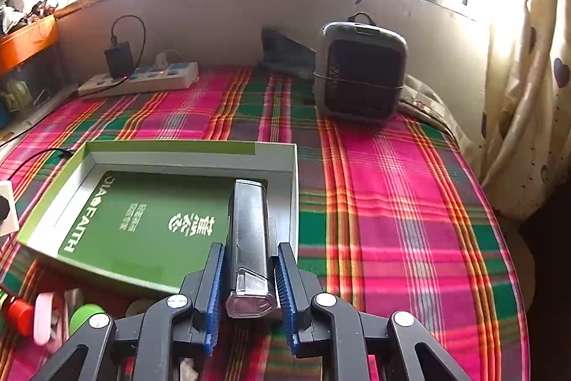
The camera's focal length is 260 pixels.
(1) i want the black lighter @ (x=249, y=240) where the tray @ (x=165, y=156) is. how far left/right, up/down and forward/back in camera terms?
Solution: left: 87 millimetres, then up: 55 millimetres, then forward: 147 millimetres
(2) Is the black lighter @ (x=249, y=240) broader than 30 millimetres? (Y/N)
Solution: N
